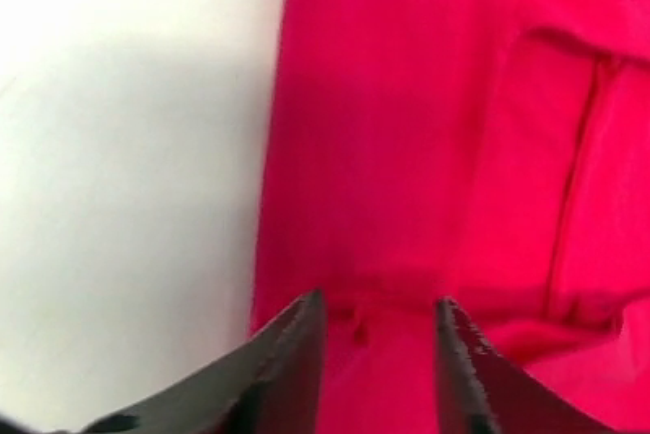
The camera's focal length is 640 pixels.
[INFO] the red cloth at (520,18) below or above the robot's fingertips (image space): Above
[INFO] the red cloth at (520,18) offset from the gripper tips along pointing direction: 134 mm
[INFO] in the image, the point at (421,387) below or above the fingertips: Below
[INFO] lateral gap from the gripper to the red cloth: Right 48 mm
